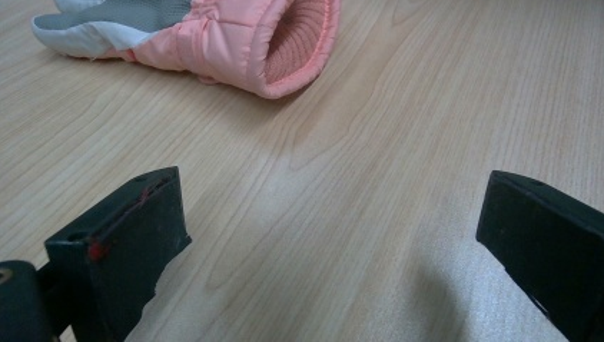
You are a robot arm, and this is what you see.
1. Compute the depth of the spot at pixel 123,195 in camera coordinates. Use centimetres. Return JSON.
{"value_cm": 7.1}
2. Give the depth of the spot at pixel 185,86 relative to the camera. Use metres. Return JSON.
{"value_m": 0.182}
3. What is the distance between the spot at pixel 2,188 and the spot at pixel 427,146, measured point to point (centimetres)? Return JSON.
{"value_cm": 20.2}
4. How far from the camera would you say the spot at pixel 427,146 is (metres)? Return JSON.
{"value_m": 0.142}
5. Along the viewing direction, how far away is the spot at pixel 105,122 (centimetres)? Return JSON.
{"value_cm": 17.0}
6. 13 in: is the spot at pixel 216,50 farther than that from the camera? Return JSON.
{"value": false}
